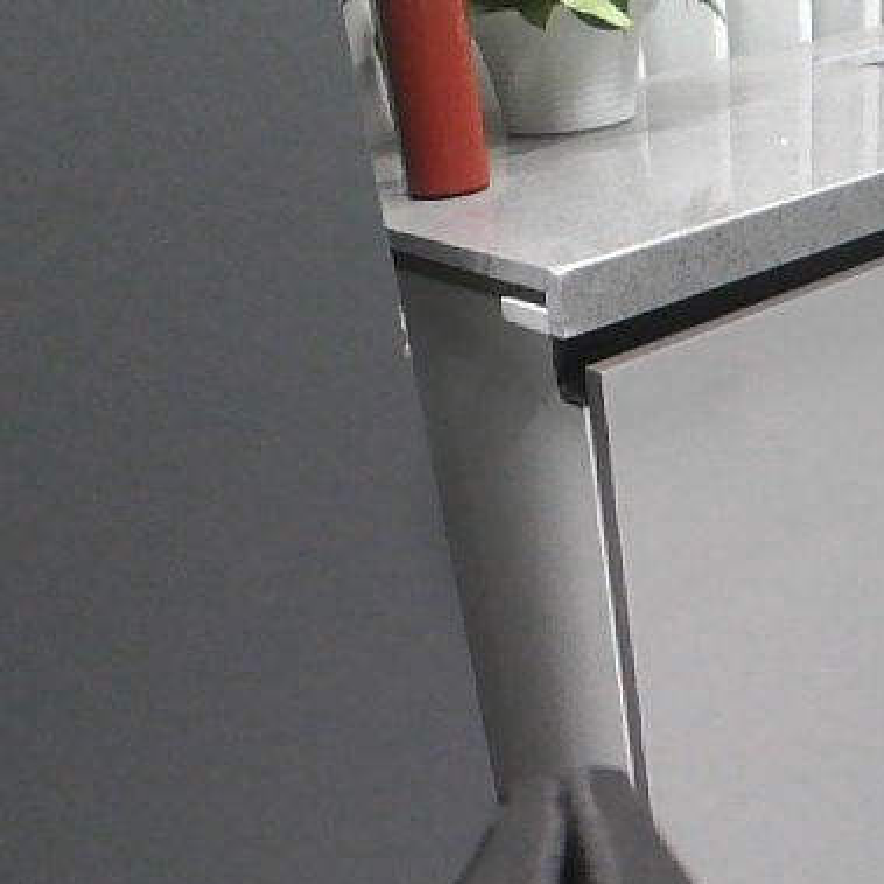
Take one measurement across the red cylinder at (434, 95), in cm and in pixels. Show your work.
Physical size ~ 6.8 cm
Edge pixels: (396, 101), (476, 89)
Size in pixels = sqrt((476 - 396)**2 + (101 - 89)**2) = 81 px
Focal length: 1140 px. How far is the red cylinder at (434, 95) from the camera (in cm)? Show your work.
Distance = focal length * physical size / size in pixels = 1140 * 6.8 / 81 = 95.7 cm
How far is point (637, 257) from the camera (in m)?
0.73
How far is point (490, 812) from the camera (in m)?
0.76
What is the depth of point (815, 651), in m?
0.99
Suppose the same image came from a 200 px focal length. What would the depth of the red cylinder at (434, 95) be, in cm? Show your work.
Distance = focal length * physical size / size in pixels = 200 * 6.8 / 81 = 16.8 cm
